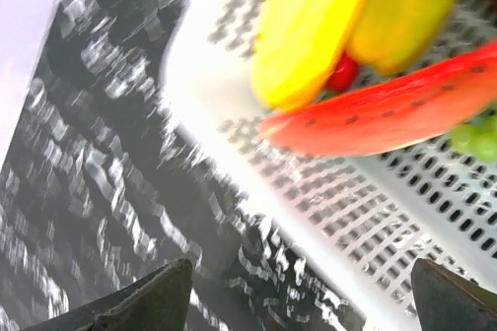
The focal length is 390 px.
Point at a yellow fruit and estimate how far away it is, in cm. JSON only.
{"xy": [309, 15], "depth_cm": 21.4}
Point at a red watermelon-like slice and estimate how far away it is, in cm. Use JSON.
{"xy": [401, 111], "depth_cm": 22.8}
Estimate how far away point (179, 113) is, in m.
0.24
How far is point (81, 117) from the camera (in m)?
0.45
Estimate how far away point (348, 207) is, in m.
0.24
